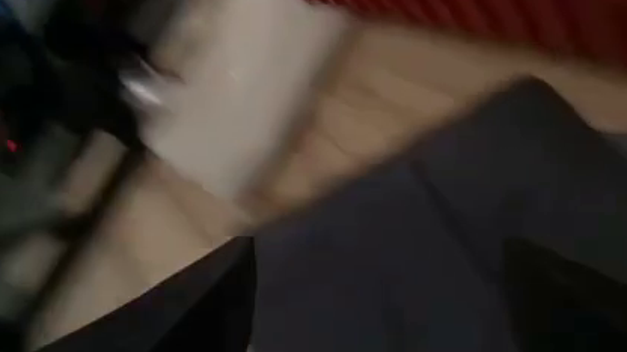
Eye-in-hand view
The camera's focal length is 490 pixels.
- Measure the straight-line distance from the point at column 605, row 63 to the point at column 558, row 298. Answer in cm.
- 33.0 cm
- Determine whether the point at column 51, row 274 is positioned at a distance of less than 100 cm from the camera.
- yes
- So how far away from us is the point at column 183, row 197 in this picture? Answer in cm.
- 65.0 cm
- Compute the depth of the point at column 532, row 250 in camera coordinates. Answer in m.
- 0.096 m
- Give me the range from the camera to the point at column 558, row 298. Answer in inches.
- 3.2 in
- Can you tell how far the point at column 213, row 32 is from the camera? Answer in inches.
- 26.1 in
